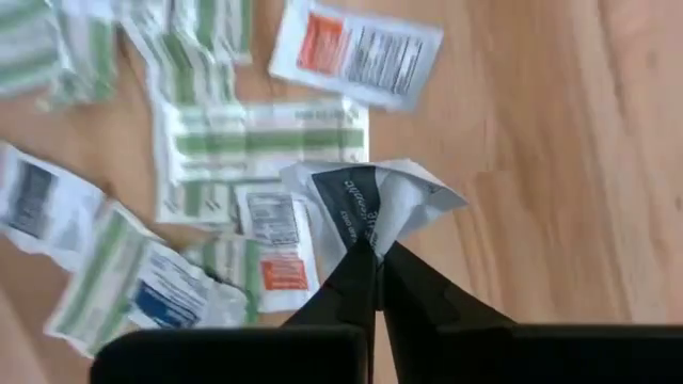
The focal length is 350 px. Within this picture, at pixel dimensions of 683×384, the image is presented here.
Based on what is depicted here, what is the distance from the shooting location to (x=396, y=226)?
99 millimetres

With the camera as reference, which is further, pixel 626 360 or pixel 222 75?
pixel 222 75

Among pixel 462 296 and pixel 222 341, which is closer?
pixel 222 341

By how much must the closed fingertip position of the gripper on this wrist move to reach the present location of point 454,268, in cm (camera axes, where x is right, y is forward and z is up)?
(3.5, 4.2, -1.5)

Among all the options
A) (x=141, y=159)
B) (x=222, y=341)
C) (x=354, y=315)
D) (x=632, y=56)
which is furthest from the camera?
(x=141, y=159)

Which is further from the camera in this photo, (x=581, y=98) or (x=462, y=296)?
(x=581, y=98)

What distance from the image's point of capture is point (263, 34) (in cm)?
14.1

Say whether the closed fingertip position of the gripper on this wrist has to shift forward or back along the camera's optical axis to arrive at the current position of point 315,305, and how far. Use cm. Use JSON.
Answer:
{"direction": "back", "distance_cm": 4.5}

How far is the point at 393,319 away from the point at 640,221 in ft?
0.399

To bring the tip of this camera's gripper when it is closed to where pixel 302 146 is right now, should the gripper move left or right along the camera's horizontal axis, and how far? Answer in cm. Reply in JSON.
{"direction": "left", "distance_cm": 3.0}

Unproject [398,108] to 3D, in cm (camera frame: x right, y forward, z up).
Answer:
(2.0, 14.0, 3.4)

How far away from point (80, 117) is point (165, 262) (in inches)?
3.07

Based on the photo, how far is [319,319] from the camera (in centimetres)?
5.9

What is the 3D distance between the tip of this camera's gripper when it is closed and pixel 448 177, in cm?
5.3

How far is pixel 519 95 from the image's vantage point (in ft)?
0.444

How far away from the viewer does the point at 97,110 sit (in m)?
0.157

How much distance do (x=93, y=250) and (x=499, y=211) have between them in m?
0.193

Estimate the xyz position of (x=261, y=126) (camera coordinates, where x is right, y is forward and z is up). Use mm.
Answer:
(-37, 147, 28)

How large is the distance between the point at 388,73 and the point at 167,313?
15.2cm

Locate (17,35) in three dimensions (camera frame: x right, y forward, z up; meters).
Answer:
(-0.148, 0.153, 0.070)

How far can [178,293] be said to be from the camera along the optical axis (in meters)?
0.164

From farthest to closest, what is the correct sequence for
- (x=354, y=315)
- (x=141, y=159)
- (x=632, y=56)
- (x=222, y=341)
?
(x=141, y=159)
(x=632, y=56)
(x=354, y=315)
(x=222, y=341)

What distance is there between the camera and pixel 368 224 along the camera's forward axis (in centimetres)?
10.3

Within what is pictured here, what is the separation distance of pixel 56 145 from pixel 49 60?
1.52 inches

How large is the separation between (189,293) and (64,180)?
0.082 metres

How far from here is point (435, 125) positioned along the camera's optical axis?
0.141m

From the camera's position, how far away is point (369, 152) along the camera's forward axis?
0.478 ft
